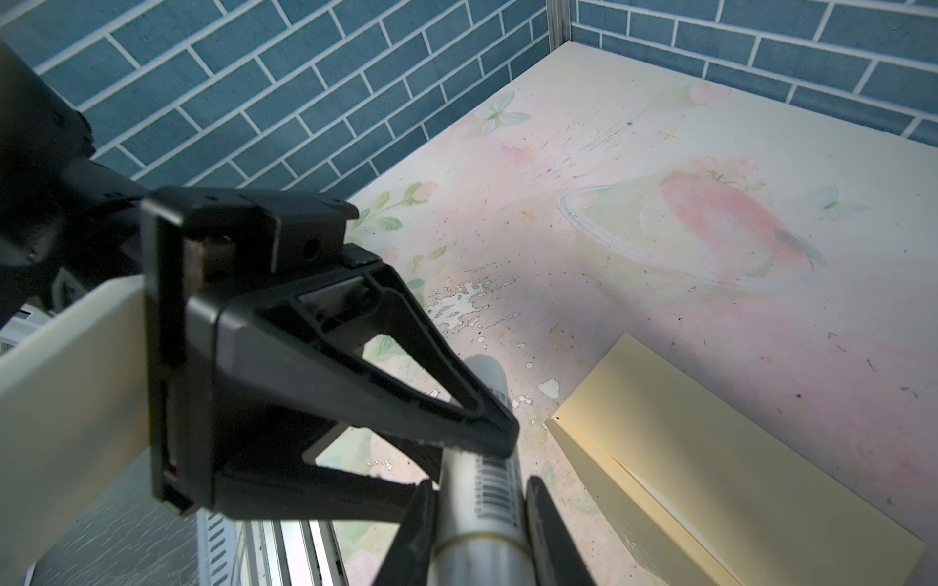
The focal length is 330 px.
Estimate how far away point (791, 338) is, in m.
0.295
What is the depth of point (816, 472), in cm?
24.7
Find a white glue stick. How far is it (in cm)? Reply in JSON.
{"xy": [480, 546], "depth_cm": 7.3}
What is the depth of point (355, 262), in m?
0.126
